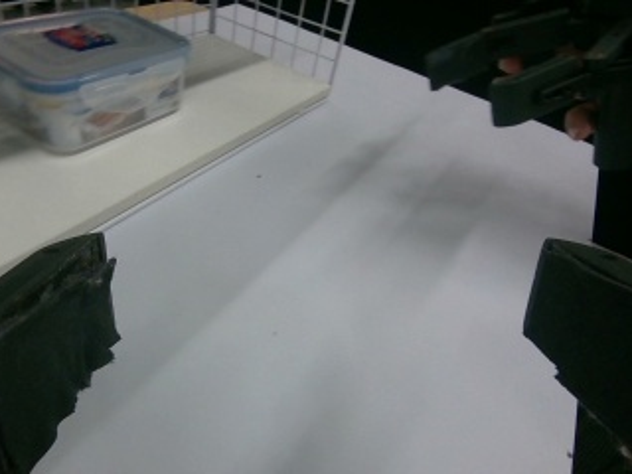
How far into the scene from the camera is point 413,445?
0.189 metres

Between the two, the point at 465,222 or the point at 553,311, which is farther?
the point at 465,222

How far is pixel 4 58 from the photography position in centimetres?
22.6

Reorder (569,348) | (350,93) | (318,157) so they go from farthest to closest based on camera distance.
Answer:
(350,93)
(318,157)
(569,348)

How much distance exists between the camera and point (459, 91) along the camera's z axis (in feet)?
1.749

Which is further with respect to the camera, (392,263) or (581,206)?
(581,206)

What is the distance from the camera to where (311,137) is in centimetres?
37.0

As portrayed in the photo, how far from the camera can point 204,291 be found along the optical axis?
0.729 feet

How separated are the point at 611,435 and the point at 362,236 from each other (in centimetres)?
21.5

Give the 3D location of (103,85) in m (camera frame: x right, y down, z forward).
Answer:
(-0.125, -0.089, 0.242)

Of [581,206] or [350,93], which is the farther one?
[350,93]

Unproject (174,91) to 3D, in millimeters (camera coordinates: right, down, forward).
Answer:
(-103, -106, 304)

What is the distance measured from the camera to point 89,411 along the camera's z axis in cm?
16.4

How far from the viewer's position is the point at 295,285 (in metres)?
0.241

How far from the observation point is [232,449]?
168 mm

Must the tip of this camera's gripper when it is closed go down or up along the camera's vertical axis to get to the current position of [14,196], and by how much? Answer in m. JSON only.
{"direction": "up", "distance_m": 0.030}

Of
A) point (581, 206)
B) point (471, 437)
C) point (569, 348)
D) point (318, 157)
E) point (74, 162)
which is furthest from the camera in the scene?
point (581, 206)

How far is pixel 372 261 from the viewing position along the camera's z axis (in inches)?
10.66

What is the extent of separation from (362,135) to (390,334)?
217 mm

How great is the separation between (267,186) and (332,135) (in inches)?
4.22

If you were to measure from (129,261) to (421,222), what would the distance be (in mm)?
200

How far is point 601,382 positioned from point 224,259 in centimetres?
19.4

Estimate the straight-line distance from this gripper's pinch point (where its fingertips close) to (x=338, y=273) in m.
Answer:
0.144

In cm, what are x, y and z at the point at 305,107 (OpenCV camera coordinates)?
(-1.1, -12.0, 39.7)

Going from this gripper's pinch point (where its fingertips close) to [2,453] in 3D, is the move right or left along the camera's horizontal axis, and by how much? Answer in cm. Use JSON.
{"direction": "left", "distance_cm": 4.3}

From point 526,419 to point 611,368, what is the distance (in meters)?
0.160

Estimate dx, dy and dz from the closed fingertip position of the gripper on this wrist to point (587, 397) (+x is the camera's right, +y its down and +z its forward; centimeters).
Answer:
(4.9, 2.1, -3.4)
